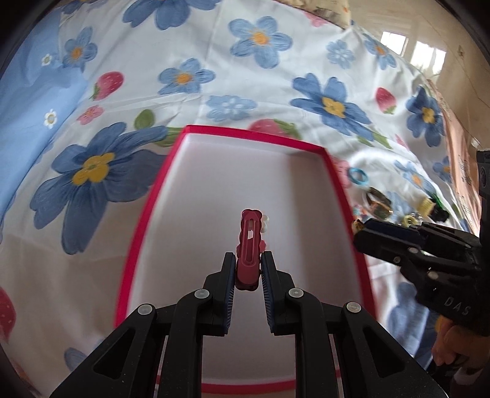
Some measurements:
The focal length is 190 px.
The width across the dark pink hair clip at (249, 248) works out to 1.8cm.
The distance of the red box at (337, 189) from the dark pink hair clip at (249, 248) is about 16.2cm.
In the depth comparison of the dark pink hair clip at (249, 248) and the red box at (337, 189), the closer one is the dark pink hair clip.
